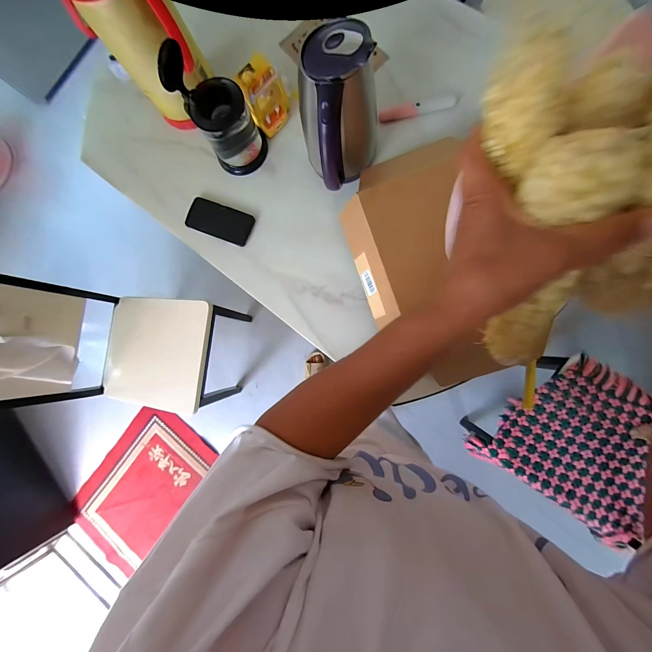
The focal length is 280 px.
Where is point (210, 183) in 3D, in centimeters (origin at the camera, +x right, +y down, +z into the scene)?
(-29.0, -35.8, 71.4)

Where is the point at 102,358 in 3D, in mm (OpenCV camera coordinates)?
(-872, 125, 1107)

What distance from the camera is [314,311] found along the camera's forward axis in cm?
65.8

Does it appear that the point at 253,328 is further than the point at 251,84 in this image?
Yes

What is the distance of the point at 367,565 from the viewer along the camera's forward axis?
0.609 feet

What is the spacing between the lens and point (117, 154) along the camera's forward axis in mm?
744

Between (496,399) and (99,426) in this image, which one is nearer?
(496,399)

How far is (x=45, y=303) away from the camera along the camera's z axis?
0.884m

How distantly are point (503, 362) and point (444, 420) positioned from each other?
1.188m

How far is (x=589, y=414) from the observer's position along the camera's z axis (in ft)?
2.816

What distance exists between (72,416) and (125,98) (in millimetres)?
1464

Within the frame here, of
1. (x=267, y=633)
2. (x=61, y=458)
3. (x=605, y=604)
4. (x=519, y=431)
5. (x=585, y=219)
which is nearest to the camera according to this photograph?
(x=267, y=633)

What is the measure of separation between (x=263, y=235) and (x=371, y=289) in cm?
29.3

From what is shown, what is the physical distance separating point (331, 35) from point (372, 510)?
24.23 inches

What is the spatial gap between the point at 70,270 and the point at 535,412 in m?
2.093

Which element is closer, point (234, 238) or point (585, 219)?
point (585, 219)

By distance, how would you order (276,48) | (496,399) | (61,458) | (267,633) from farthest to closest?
1. (61,458)
2. (496,399)
3. (276,48)
4. (267,633)

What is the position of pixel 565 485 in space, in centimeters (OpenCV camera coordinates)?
(71.3, 47.5, 84.8)

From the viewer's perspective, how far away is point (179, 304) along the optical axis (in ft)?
3.840

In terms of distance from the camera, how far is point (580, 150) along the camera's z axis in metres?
0.161

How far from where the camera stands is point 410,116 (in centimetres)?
65.1

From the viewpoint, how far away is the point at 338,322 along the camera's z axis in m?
0.642

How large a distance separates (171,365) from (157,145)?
0.819 meters
